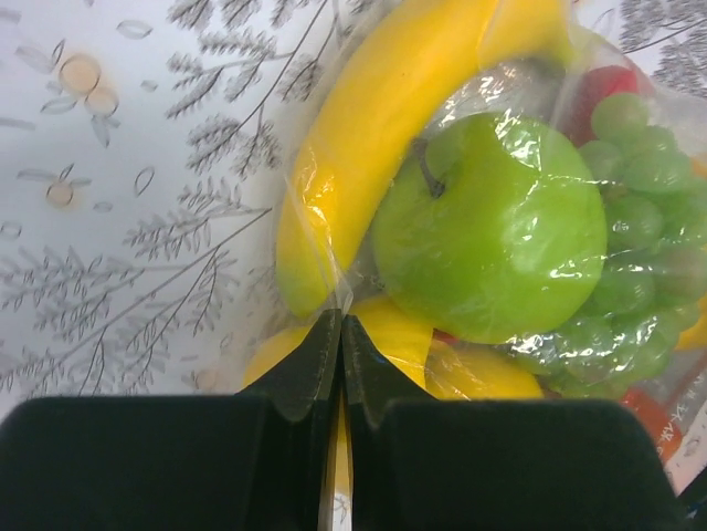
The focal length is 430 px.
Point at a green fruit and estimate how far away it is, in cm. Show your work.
Pixel: (492, 251)
Opposite edges: (441, 329), (552, 130)
Span in pixels = sqrt((552 - 441)**2 + (329 - 130)**2) = 228 px
True span ~ 7.6 cm
Distance = focal length * true span / span in pixels = 430 * 7.6 / 228 = 14.3 cm
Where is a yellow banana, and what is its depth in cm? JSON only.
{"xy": [431, 44], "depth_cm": 13.4}
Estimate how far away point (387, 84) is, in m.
0.136
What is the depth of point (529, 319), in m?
0.148
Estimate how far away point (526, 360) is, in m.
0.162
